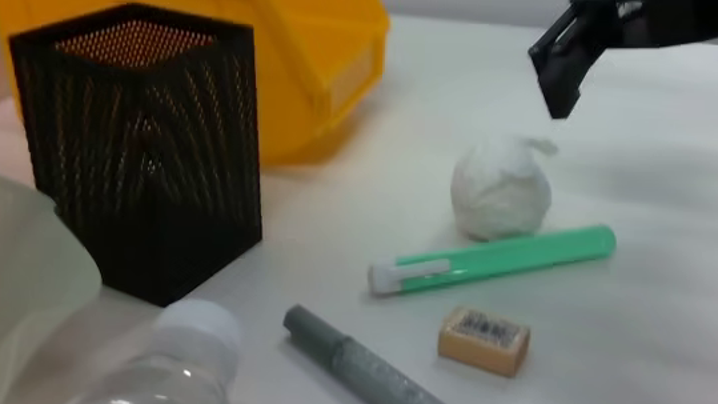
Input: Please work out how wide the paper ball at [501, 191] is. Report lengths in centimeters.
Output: I'd estimate 4.8 centimeters.
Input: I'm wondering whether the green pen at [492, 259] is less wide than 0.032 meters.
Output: Yes
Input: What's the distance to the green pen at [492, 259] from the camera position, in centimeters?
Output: Looks like 38.1 centimeters.
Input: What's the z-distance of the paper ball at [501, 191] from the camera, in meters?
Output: I'd estimate 0.385 meters.
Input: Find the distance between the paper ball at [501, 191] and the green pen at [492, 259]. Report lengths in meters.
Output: Close to 0.033 meters.
